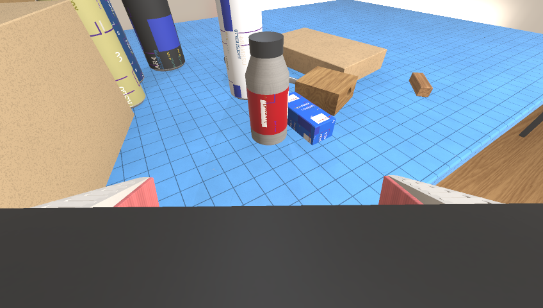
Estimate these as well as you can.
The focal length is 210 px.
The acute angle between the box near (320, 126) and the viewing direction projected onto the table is 32°.
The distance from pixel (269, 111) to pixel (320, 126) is 2 in.
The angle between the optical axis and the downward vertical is 45°.
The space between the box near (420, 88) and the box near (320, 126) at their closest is 7 in.
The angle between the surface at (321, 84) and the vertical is 90°.
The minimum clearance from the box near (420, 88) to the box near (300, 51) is 2 in.
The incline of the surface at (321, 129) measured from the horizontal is 90°.
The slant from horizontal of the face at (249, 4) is 90°.
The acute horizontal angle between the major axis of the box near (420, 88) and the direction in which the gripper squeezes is 76°.
